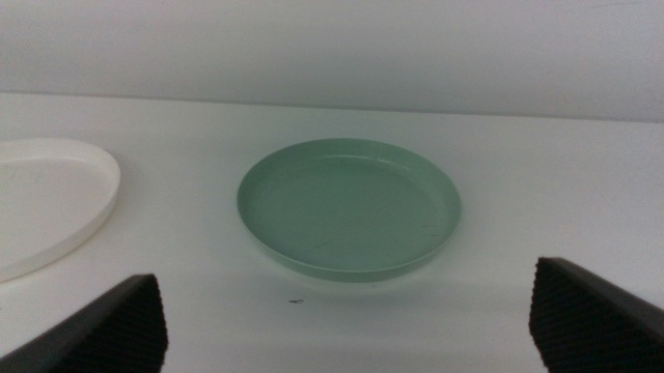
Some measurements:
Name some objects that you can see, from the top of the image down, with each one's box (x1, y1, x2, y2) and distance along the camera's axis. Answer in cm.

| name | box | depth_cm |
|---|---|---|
| green round tray | [238, 139, 461, 282] | 41.0 |
| white round tray | [0, 139, 120, 281] | 40.8 |

